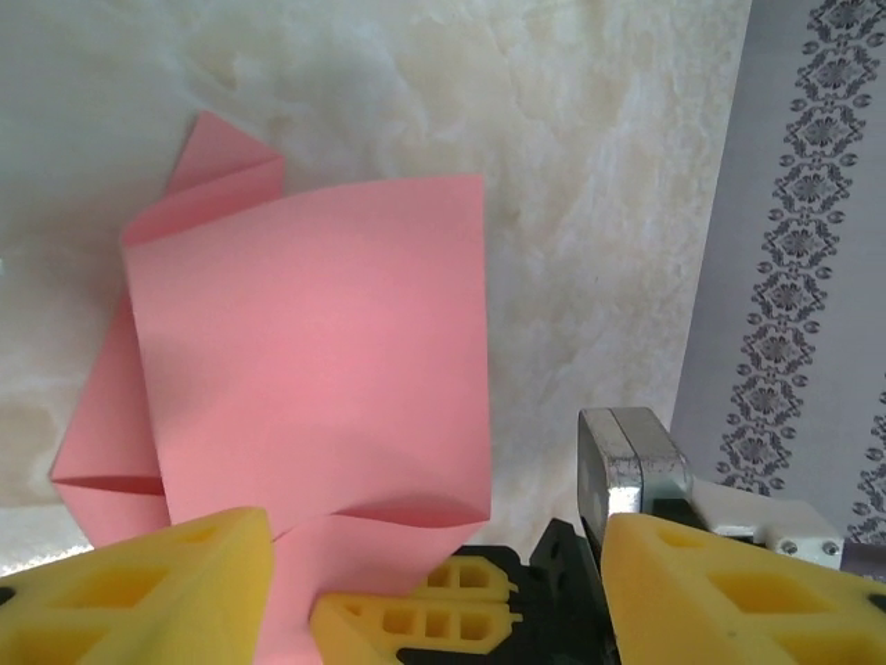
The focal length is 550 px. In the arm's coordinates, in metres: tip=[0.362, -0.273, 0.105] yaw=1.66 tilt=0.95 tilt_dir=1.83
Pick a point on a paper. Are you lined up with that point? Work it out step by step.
Paper: at (291, 367)
Spot straight below the gripper: (231, 435)
Offset right in the image ~ 0.012 m
Offset up in the image ~ 0.015 m
Image right, in the arm's axes = (cos(yaw), sin(yaw)) = (cos(1.66), sin(1.66)) = (-0.089, 0.996)
Image up, in the arm's axes = (-sin(yaw), cos(yaw)) = (-0.996, -0.089)
Move = offset right * image right + offset up * image up = 0.012 * (-0.089, 0.996) + 0.015 * (-0.996, -0.089) = (-0.016, 0.011) m
New position = tip + move = (0.362, -0.273) + (-0.016, 0.011) = (0.346, -0.262) m
Length of the move = sqrt((-0.016)**2 + 0.011**2) = 0.019 m
Lined up (within 0.02 m)? 0.019 < 0.02, so yes
